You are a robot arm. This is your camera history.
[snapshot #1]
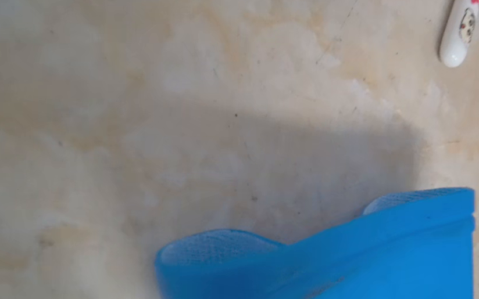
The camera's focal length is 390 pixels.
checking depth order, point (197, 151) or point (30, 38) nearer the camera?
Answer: Point (30, 38) is closer.
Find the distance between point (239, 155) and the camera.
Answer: Somewhere near 14.8 cm.
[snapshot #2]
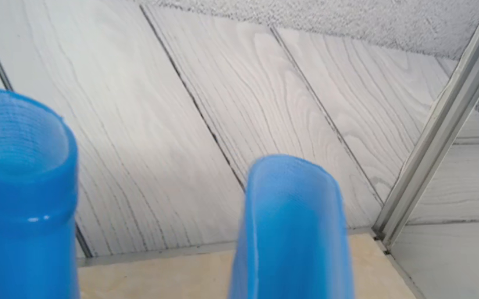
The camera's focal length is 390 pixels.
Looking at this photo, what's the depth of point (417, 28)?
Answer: 66.1 cm, roughly.
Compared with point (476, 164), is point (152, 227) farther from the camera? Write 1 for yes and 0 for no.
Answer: 0
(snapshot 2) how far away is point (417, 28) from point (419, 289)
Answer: About 40.8 cm.
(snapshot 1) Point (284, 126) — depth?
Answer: Maybe 15.8 cm.
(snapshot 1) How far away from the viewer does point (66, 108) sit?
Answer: It's about 11.8 cm away.
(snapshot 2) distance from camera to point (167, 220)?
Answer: Estimated at 43.3 cm.
